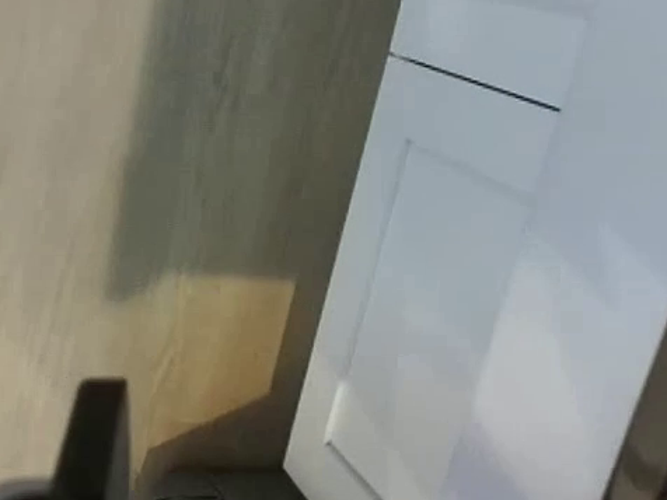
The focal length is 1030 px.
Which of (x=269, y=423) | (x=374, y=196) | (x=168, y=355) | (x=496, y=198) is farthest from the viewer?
(x=269, y=423)

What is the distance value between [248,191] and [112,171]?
13.5cm

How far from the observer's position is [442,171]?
2.543ft

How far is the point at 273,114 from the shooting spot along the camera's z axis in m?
0.939

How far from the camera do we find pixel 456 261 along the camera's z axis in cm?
75.4

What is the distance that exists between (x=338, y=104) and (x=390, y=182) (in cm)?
16.2

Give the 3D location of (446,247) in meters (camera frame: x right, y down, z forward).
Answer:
(0.080, -0.001, 0.766)

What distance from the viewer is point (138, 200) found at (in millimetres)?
902

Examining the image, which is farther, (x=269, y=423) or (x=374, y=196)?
(x=269, y=423)

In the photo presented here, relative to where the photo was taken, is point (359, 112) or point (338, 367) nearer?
point (338, 367)

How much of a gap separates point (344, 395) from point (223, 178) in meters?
0.227

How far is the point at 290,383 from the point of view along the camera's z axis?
3.466 feet

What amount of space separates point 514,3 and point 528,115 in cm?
8.2

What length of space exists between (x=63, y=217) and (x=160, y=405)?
0.223 m

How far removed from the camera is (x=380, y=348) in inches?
32.68

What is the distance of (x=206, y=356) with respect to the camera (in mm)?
994

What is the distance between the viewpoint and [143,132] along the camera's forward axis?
882 mm

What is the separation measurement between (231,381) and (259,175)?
214mm

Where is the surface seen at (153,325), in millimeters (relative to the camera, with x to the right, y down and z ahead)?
(-170, 71, 954)

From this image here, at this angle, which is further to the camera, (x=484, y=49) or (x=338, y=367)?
(x=338, y=367)

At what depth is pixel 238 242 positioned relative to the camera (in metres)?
0.968

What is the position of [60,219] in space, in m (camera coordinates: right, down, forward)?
(-0.236, -0.027, 0.872)

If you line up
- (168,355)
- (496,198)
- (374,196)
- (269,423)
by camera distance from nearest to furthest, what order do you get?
1. (496,198)
2. (374,196)
3. (168,355)
4. (269,423)
